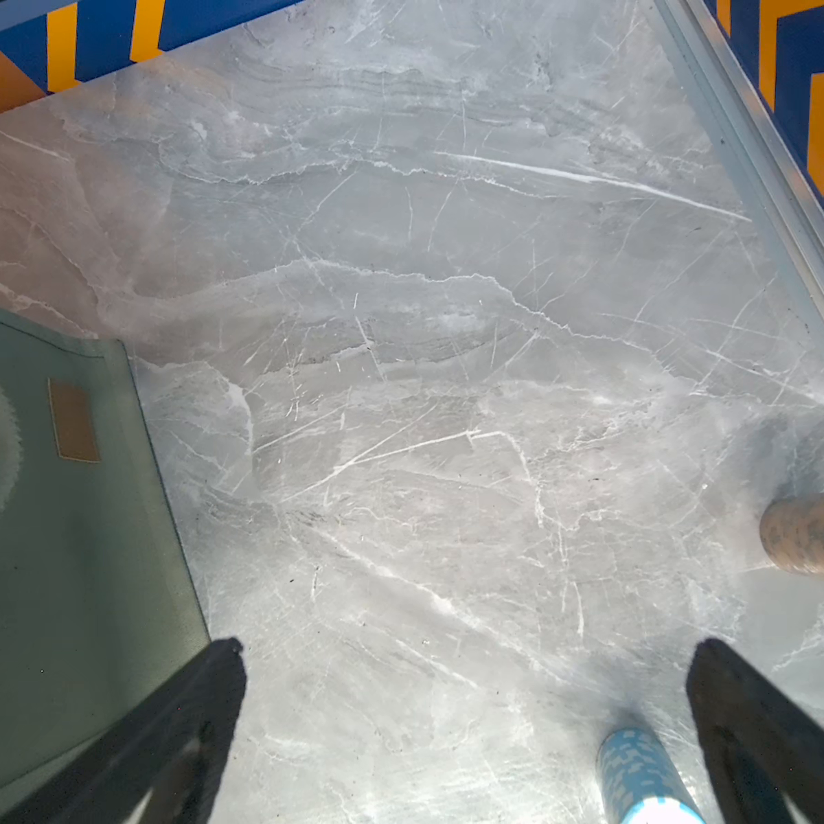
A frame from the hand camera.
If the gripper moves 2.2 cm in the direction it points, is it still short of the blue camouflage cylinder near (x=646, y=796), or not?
Yes
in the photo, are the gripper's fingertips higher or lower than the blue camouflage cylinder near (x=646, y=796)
Higher
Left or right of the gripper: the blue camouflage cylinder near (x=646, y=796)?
right
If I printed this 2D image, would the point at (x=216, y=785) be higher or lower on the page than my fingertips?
Lower
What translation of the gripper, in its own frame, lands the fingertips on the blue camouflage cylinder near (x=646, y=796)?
Right: 7.4 cm, down: 13.3 cm, forward: 4.1 cm
